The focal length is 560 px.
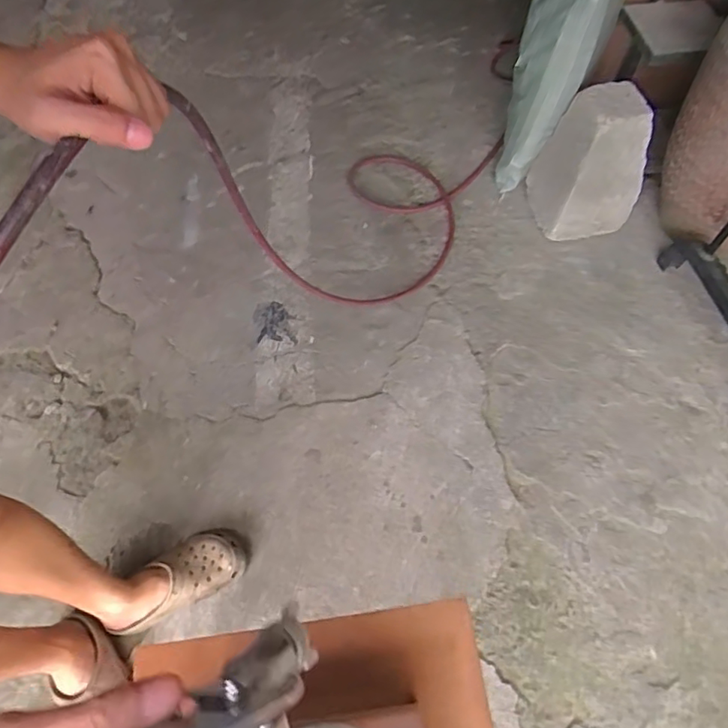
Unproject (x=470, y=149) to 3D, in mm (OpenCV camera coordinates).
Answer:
(306, -617, 1612)

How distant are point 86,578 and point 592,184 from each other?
1248mm

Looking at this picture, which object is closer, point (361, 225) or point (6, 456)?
point (6, 456)

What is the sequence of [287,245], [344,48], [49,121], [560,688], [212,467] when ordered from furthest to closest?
[344,48] > [287,245] > [212,467] > [560,688] > [49,121]

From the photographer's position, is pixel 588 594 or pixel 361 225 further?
pixel 361 225

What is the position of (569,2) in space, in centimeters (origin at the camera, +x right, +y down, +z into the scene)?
(41.7, -73.4, 113.7)

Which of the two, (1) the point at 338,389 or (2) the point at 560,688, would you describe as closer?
(2) the point at 560,688

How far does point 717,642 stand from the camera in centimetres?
95.6

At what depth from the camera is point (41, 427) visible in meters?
1.175

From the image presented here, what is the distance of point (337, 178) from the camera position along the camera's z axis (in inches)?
59.95

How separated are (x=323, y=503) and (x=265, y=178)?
913mm

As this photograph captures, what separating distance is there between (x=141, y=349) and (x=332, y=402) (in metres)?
0.452

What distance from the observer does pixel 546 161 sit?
1.360 metres

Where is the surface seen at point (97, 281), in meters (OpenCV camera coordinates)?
(-0.643, -0.199, 1.352)

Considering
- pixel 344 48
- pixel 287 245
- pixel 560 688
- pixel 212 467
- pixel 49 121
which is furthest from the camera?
pixel 344 48

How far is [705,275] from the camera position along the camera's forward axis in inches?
46.86

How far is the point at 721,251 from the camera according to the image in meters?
1.270

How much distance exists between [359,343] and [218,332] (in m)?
0.324

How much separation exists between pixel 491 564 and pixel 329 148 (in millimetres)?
1167

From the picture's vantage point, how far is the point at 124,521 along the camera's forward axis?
1.074m

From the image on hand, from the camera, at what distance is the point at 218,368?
122.7 cm

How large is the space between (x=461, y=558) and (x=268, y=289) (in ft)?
2.416

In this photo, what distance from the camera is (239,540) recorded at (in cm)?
101.8
